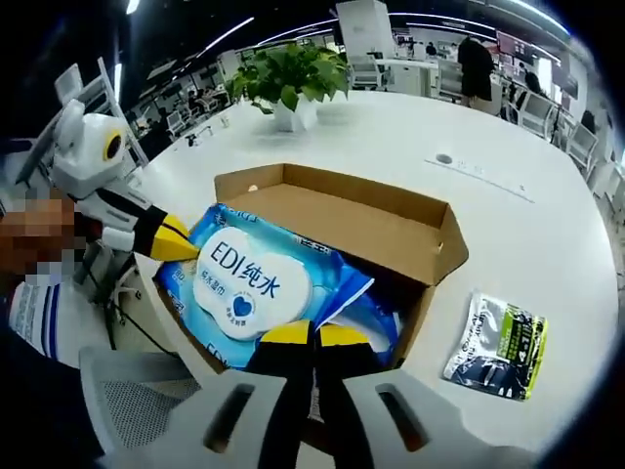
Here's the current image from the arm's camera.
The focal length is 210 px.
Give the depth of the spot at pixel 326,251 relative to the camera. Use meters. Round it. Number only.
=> 0.14
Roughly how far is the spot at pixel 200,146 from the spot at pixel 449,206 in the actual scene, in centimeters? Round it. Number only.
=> 103
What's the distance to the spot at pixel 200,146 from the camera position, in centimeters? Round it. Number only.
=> 84
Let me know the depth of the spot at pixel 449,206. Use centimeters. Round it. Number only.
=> 23
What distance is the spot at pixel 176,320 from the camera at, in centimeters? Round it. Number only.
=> 17
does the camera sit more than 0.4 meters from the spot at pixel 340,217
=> No.
